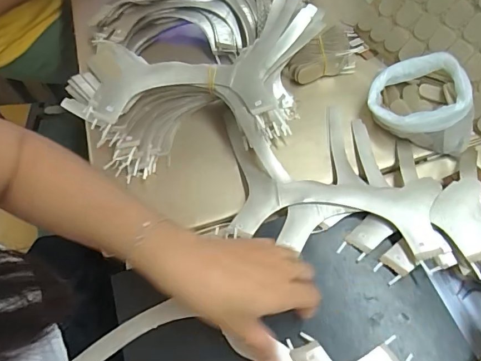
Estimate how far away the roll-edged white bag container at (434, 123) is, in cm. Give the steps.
Edges: (366, 103), (473, 103)
True span: about 13.7 cm
Apparent span = 473 - 366 = 107 px
Focal length: about 400 px
Depth = focal length * true span / apparent span = 400 * 13.7 / 107 = 51.2 cm
